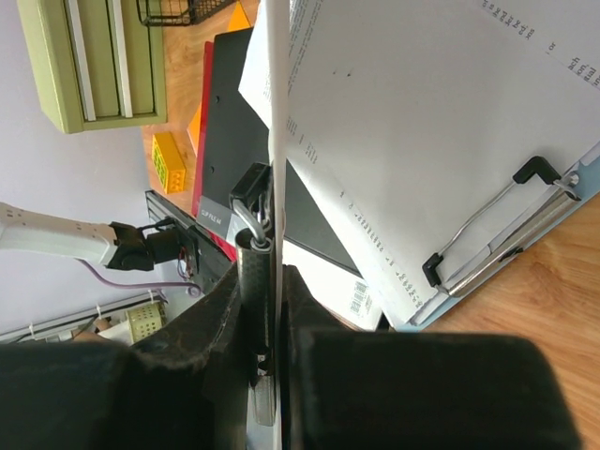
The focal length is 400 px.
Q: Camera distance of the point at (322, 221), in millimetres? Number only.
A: 350
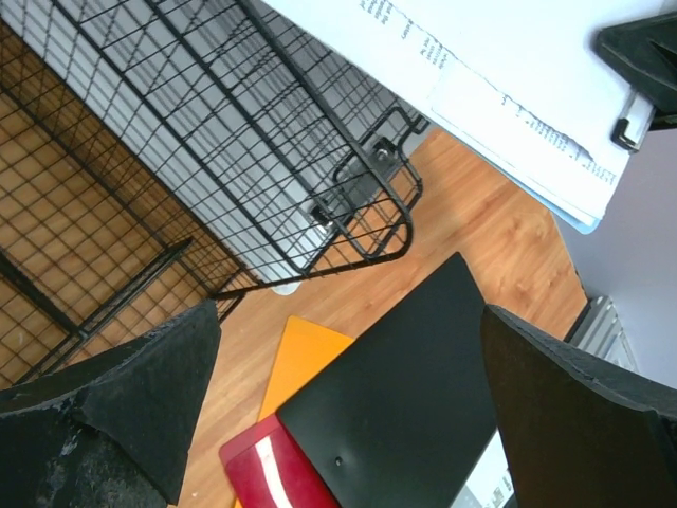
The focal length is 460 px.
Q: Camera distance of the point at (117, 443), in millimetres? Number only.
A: 85
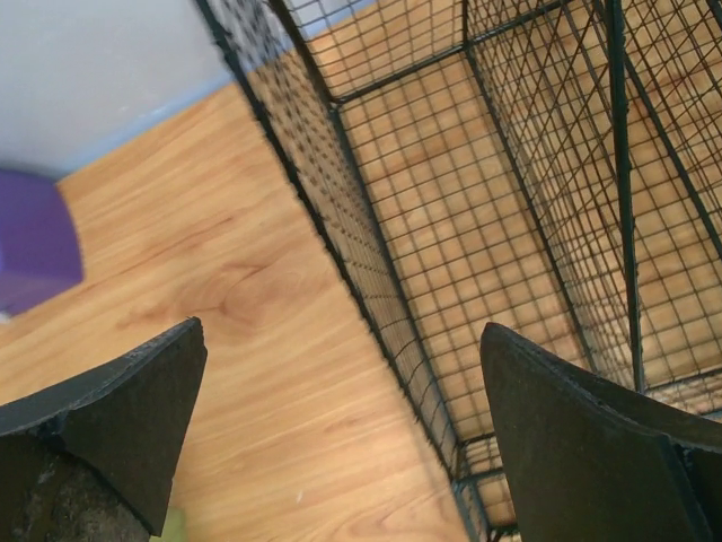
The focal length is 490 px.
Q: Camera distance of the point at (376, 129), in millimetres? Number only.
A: 335
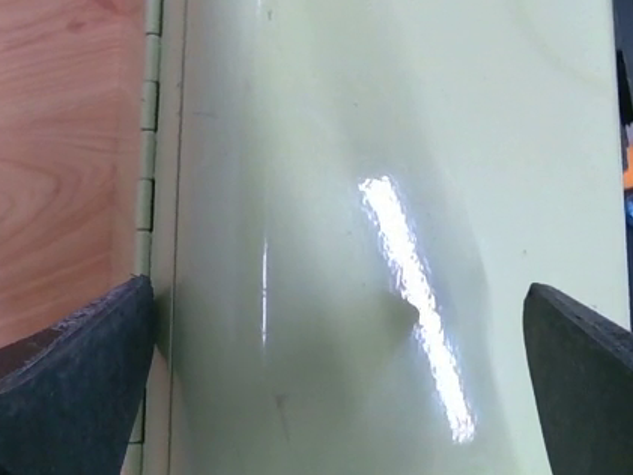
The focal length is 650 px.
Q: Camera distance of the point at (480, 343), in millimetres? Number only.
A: 157
